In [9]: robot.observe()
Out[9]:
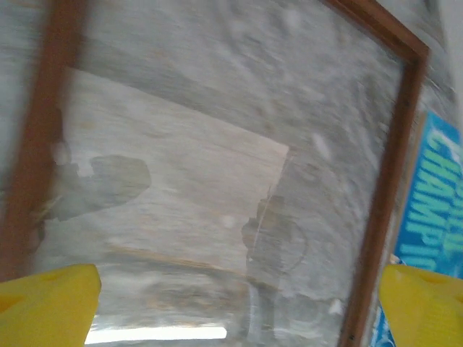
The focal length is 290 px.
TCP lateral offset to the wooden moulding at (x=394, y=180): right by 176 mm
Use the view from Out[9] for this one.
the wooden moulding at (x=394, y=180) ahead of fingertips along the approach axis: 216 mm
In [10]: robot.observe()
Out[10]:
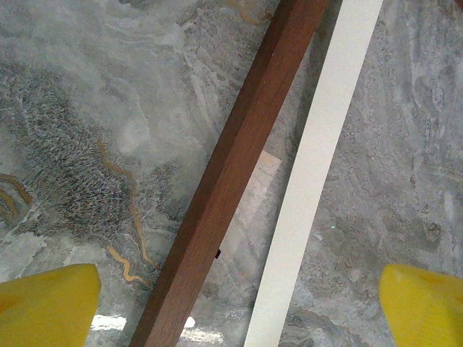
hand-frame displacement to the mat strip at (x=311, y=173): right by 40 mm, up by 4 mm and forward by 74 mm
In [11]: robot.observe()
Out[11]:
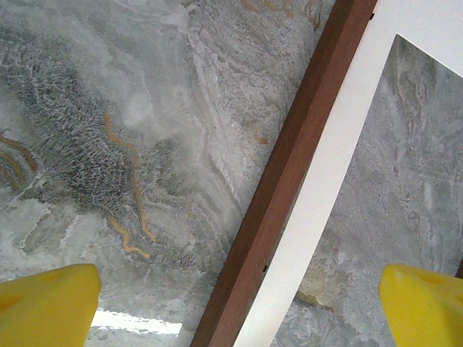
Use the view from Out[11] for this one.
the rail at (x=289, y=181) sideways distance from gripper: right by 27 mm
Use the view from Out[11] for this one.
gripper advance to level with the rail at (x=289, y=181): 69 mm
